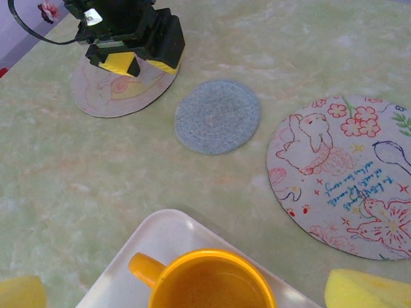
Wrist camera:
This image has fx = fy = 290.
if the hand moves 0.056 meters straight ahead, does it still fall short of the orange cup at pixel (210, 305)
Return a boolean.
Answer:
true
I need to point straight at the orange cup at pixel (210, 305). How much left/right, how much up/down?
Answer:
right by 0.026 meters / down by 0.144 meters
